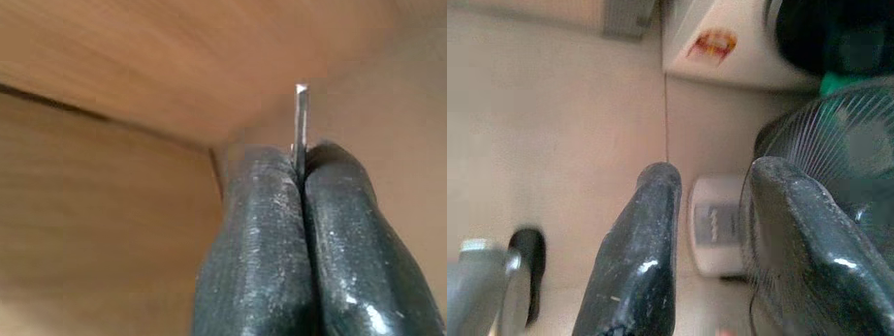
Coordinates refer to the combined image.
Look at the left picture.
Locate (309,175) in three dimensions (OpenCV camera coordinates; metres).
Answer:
(0.016, 0.002, 0.078)

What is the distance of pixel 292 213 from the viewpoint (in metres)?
0.066

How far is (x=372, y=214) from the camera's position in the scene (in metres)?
0.064

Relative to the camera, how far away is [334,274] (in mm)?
58

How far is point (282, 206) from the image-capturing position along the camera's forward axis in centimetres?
6.7

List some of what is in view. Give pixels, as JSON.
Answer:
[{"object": "thin metal blade", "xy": [300, 118]}]

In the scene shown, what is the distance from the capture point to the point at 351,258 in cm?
5.8

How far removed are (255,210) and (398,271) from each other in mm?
23

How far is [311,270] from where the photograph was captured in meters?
0.061

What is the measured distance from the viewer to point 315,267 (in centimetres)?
6.1

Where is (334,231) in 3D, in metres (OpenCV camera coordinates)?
(0.017, 0.010, 0.062)

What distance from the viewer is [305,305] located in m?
0.055
